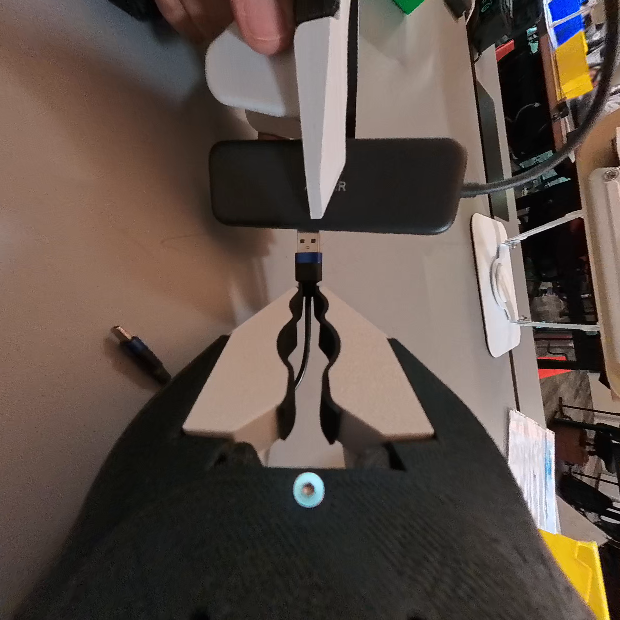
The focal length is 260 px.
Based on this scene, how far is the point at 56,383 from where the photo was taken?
0.105m

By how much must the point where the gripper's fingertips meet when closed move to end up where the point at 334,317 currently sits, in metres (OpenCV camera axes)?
(0.010, 0.018, -0.047)

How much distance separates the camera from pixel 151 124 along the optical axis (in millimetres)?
135

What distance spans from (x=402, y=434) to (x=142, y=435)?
63mm

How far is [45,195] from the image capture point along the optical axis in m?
0.108

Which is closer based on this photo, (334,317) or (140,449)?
(140,449)

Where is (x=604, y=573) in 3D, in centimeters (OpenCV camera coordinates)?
(177.8, 158.9, 157.0)

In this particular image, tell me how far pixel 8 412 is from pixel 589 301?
1989 mm

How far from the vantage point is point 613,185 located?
0.271m

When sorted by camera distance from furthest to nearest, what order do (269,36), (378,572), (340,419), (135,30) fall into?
(135,30)
(269,36)
(340,419)
(378,572)

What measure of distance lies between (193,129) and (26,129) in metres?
0.071

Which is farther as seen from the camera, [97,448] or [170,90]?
[170,90]

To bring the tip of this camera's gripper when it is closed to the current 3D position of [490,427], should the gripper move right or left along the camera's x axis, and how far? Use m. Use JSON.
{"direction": "right", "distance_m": 0.256}

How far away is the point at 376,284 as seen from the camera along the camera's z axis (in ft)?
0.787

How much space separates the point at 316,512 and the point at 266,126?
0.540 feet

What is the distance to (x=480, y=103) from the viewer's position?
0.478 metres

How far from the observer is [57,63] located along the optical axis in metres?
0.114

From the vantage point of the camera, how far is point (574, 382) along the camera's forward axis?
15.503 feet

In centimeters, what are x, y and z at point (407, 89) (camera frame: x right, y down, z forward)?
(11.6, -26.3, 31.1)

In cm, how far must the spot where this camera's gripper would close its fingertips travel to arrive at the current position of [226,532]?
12.1

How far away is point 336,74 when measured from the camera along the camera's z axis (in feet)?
0.311

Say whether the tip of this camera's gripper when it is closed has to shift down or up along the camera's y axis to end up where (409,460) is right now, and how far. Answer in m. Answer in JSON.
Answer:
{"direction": "down", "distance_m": 0.048}

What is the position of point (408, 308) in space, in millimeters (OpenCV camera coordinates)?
(103, -1, 271)

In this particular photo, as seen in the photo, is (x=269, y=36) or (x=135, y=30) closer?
(x=269, y=36)

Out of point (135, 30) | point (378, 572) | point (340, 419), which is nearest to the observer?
point (378, 572)

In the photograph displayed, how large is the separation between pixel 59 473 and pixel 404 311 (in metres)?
0.261

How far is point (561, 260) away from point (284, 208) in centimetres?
188.3
